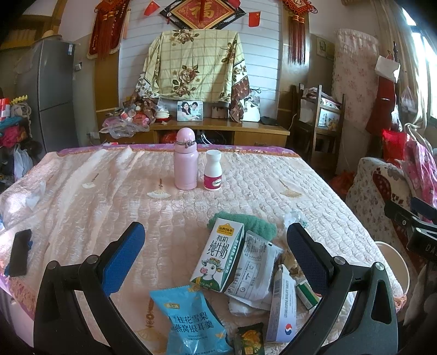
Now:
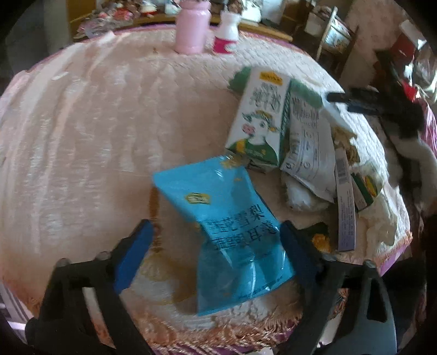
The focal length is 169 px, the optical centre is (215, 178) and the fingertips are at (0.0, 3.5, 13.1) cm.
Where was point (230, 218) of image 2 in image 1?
[189, 316]
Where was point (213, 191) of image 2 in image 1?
[181, 303]
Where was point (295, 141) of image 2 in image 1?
[237, 274]
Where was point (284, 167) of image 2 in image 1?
[226, 291]
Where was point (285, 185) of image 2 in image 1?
[229, 300]
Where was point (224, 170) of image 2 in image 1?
[189, 292]
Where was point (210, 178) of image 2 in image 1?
[180, 296]
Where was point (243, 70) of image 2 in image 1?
[215, 218]
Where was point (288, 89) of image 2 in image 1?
[237, 236]
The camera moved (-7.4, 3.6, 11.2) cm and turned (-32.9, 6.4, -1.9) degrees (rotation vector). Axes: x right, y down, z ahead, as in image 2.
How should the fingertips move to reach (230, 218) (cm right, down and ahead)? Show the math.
Match in image 1: (189, 316)
Lens distortion: too large to triangulate
Estimated depth ≈ 11.9 cm
Right of the camera = (x - centre x) · depth / focal length = (230 - 215) · 11.9 / 169 = 1.1 cm
Down from the camera = (y - centre y) · depth / focal length = (218 - 178) · 11.9 / 169 = 2.8 cm
From the fingertips = (right, down, depth) - fingertips = (1.1, 2.8, 11.9) - (0.0, 3.5, 13.1) = (1.1, -0.7, -1.2) cm
Between the fingers? yes
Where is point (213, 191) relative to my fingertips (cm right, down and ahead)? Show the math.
Match in image 1: (181, 303)
Lens distortion: too large to triangulate
Estimated depth ≈ 12.5 cm
Right of the camera = (x - centre x) · depth / focal length = (213 - 215) · 12.5 / 169 = -0.1 cm
Down from the camera = (y - centre y) · depth / focal length = (191 - 178) · 12.5 / 169 = 1.0 cm
From the fingertips = (right, down, depth) - fingertips = (-0.1, 1.0, 12.5) - (0.0, 3.5, 13.1) = (-0.1, -2.5, -0.6) cm
Between the fingers? no
